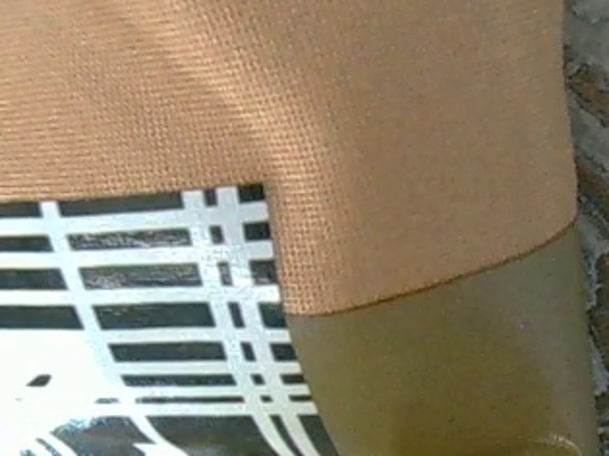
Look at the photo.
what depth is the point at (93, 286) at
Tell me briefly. Relative to the camera, the point at (93, 286) sits at a depth of 8.1 centimeters.
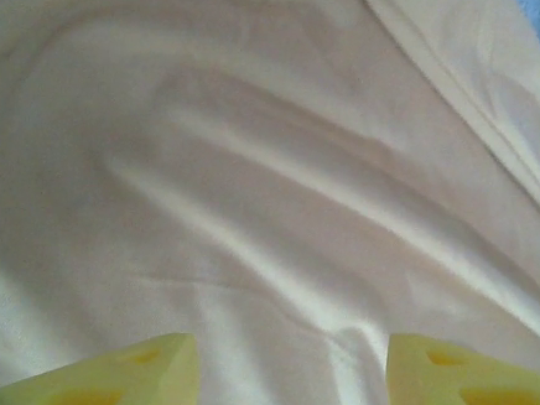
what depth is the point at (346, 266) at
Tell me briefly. Relative to the camera, the point at (346, 266) sits at a depth of 15.9 centimeters.
